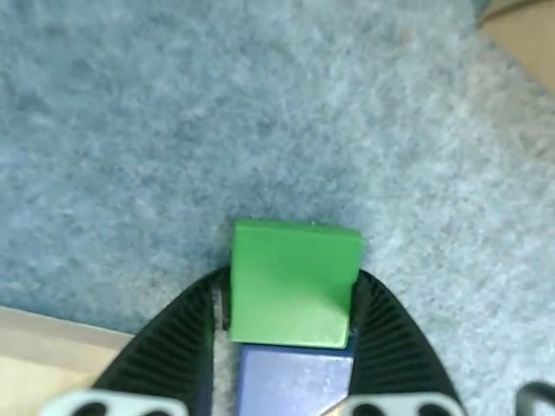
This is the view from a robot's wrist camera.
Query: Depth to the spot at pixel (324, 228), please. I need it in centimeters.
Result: 11.0 cm
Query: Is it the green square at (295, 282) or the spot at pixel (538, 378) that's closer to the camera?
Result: The green square at (295, 282)
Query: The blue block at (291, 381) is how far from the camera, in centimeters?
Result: 11.9 cm
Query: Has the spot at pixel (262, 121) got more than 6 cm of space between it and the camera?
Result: Yes
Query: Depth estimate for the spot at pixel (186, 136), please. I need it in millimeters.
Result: 106 mm
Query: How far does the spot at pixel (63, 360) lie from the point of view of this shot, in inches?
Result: 4.5 in
